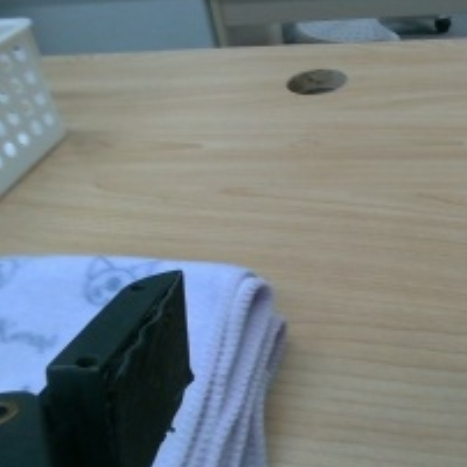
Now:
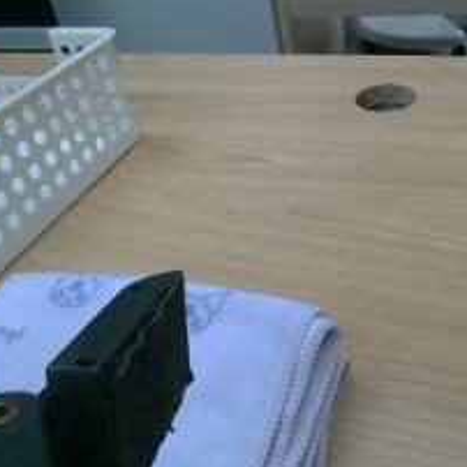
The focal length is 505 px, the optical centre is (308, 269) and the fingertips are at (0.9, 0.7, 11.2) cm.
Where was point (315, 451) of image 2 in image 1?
[251, 410]
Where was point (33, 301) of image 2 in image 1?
out of view
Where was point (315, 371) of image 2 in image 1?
[247, 330]
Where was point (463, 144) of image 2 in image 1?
[393, 119]
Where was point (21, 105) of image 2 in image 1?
out of view
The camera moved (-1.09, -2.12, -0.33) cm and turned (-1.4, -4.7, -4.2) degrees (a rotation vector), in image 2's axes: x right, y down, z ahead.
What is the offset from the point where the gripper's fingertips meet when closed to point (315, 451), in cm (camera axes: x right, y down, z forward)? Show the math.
In image 1: (251, 410)
Lens distortion: small
With the camera's turn undone = (251, 410) rotated by (1.4, 4.7, 4.2) degrees = (283, 393)
Disparity in y = 393 - 451 = -58 px
Pixels from centre = 393 - 269 = 124 px
Depth = (focal length * move down - pixels from centre * move ahead) / disparity = (505 * (-2.12) - 124 * (-0.33)) / (-58) = (-1070.6 - (-40.92)) / (-58) = -1029.68 / (-58) = 17.8 cm
Right of the camera = (x - centre x) * depth / focal length = (315 - 308) * 17.8 / 505 = 0.2 cm
Down from the camera = (y - centre y) * depth / focal length = (451 - 269) * 17.8 / 505 = 6.4 cm
Offset = (right, down, depth) - fingertips = (0.2, 6.4, 17.8) - (0.9, 0.7, 11.2) = (-0.7, 5.7, 6.6) cm
If I closed now, would that point be between the fingertips? no
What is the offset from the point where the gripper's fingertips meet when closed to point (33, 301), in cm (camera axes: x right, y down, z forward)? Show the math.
In image 1: out of view, so can't triangulate
Depth ≈ 21.8 cm
Right of the camera = (x - centre x) * depth / focal length = (33 - 308) * 21.8 / 505 = -11.9 cm
Down from the camera = (y - centre y) * depth / focal length = (301 - 269) * 21.8 / 505 = 1.4 cm
Offset = (right, down, depth) - fingertips = (-11.9, 1.4, 21.8) - (0.9, 0.7, 11.2) = (-12.8, 0.7, 10.6) cm
If I closed now, would that point be between the fingertips? no
